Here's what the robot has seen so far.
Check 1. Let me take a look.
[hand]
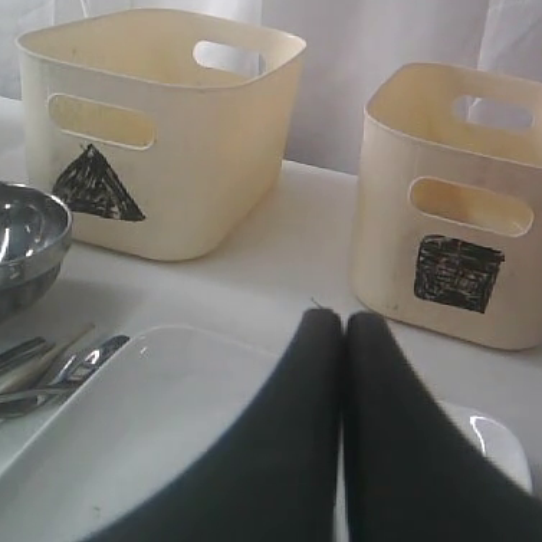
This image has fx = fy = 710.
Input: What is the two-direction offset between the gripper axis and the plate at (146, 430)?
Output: 4.0 inches to the left, 7.5 inches down.
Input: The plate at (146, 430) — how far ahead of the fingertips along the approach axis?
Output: 8.1 inches.
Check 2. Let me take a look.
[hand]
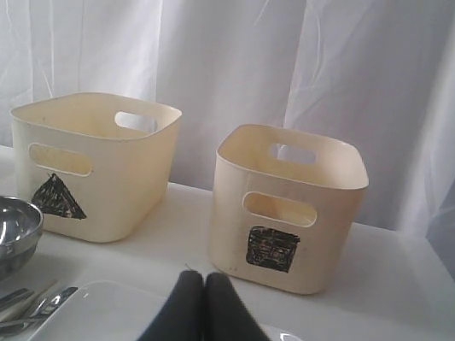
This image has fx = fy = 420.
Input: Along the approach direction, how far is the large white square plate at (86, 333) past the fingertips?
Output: 8.6 inches.
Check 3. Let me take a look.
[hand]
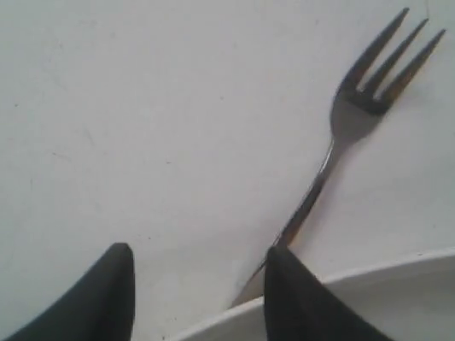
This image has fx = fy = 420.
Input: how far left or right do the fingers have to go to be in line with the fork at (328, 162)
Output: 2.0 inches to the right.
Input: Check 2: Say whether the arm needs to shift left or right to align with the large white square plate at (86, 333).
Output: Left.
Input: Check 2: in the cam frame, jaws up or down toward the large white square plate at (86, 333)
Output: Down.
